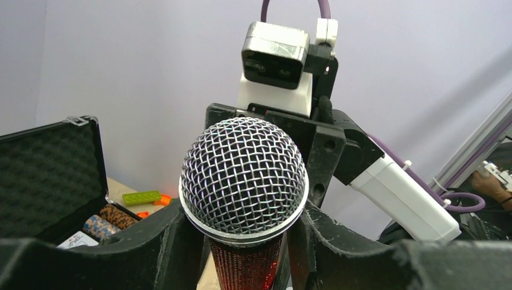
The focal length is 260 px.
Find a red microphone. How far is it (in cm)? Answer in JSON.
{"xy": [244, 185], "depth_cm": 8.6}
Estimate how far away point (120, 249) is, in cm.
6.1
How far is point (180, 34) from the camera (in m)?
0.60
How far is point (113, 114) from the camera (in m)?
0.71
